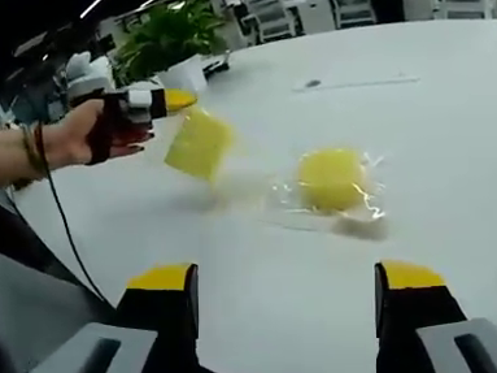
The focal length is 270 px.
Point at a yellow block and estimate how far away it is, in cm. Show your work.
Position in the image: (203, 141)
Edges: (187, 172), (214, 119)
Span in pixels = √((214 - 187)² + (172 - 119)²) = 59 px
Real span ≈ 8.1 cm
Depth = focal length · real span / span in pixels = 270 · 8.1 / 59 = 37.1 cm
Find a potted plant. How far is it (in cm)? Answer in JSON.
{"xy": [169, 43], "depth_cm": 71.3}
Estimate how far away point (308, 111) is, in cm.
54.3
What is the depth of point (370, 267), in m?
0.24
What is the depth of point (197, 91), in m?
0.87
